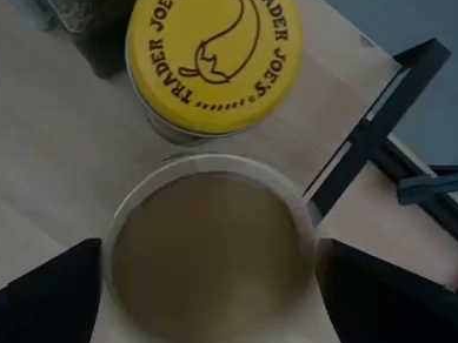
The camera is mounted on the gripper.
- Looking at this photo, what's the depth of the yellow-lidded jar at (213,46) (millimeters)? Answer in JSON.
- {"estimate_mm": 105}
- Which is closest to the camera between the tan-capped jar at (209,250) and the surface at (173,154)? Answer in JSON.
- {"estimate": "tan-capped jar at (209,250)"}
- Need depth of the surface at (104,275) from the camera. (Unit: millimeters) Answer in JSON.
- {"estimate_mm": 100}
